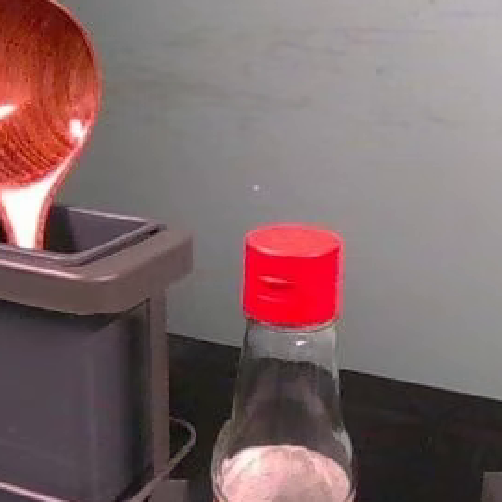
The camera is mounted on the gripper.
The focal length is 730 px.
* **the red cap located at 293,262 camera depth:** 20 centimeters
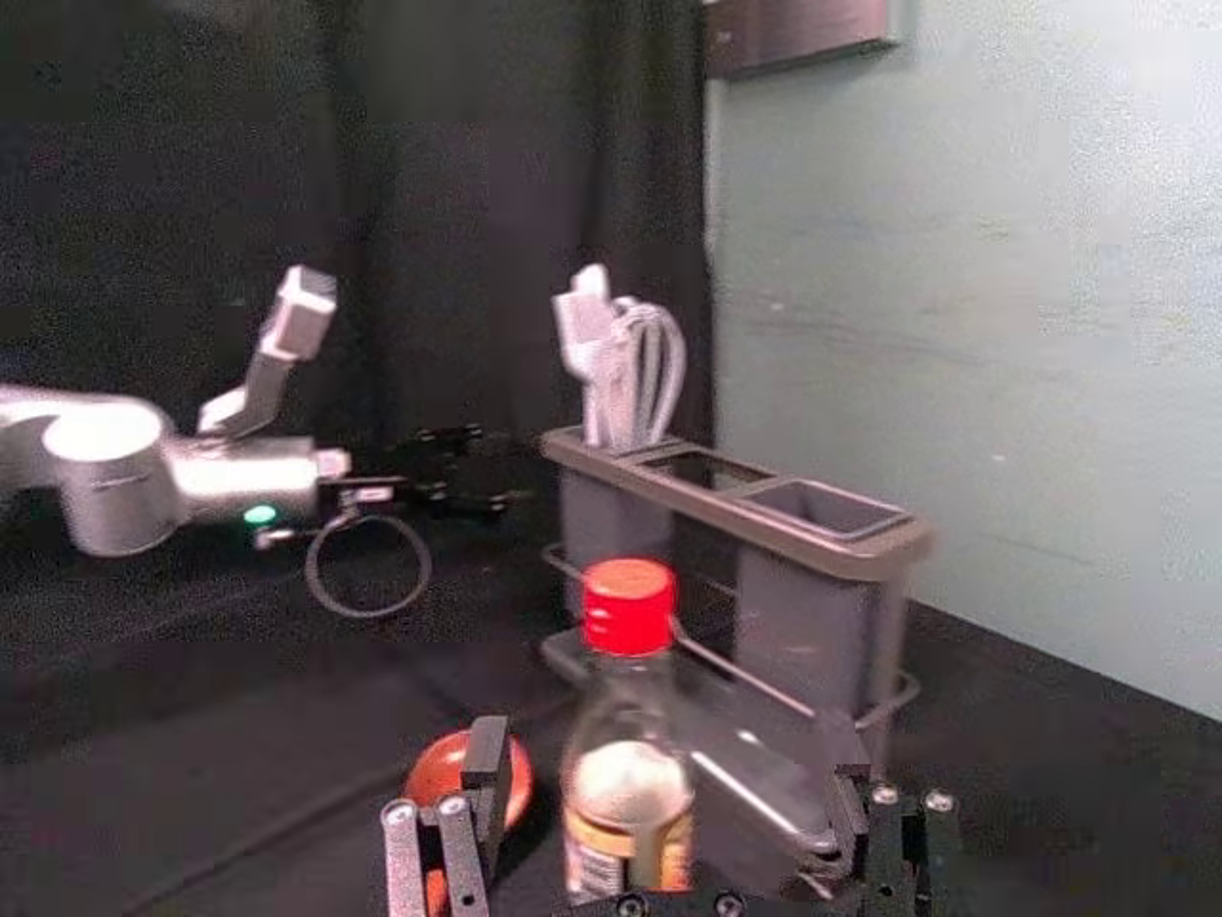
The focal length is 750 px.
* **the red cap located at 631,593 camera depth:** 25 centimeters
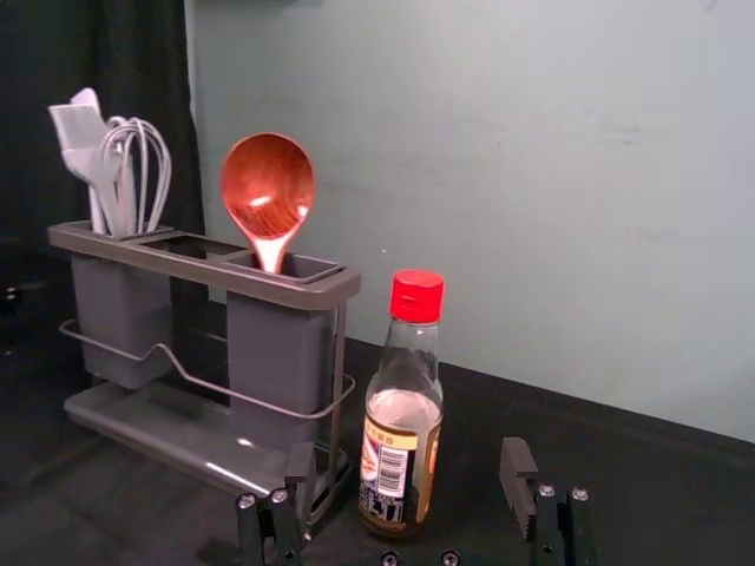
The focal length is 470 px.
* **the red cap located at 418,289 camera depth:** 25 centimeters
